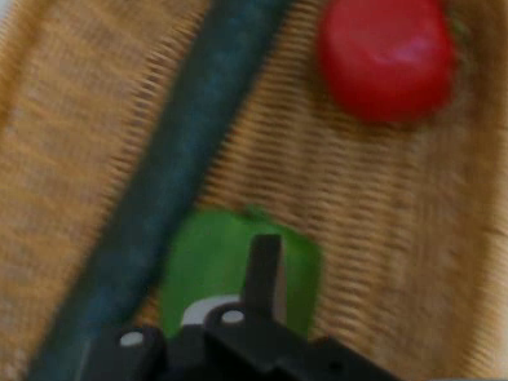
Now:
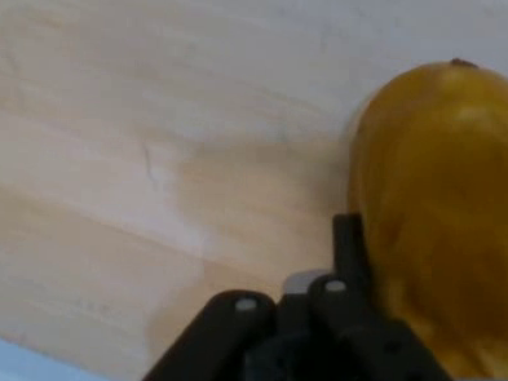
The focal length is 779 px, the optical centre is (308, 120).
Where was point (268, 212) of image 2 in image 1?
out of view
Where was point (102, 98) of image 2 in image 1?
out of view
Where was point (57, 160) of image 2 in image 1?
out of view
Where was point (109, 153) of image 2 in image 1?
out of view
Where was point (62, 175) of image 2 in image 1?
out of view
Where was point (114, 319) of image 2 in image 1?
out of view
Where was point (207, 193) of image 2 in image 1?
out of view
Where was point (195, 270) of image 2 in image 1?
out of view
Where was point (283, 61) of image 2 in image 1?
out of view
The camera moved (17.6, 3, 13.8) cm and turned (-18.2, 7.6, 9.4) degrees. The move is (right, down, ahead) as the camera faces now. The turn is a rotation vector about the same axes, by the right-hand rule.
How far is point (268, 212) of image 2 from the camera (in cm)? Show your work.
Match in image 1: out of view, so can't triangulate
Depth by eye ~ 24.7 cm
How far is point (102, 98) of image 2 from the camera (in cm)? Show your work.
Match in image 1: out of view, so can't triangulate
Depth by eye ~ 25.3 cm
